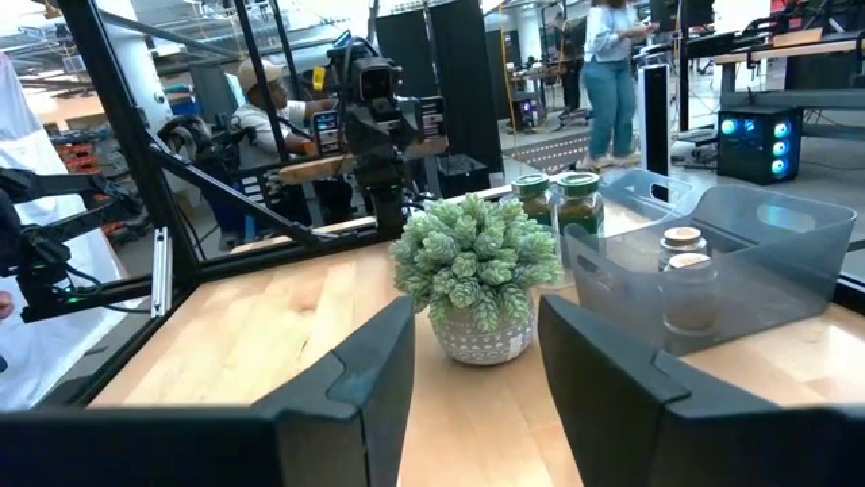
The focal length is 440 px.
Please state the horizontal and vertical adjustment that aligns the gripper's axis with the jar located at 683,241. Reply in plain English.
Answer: The in-plane displacement from the gripper axis to the jar located at 683,241 amounts to 22.1 centimetres to the right and 8.2 centimetres down.
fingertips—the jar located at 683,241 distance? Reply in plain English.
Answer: The Euclidean distance from the gripper fingertips to the jar located at 683,241 is 37.1 centimetres.
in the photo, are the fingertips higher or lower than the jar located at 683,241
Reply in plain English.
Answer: In the photo, the fingertips appear lower than the jar located at 683,241.
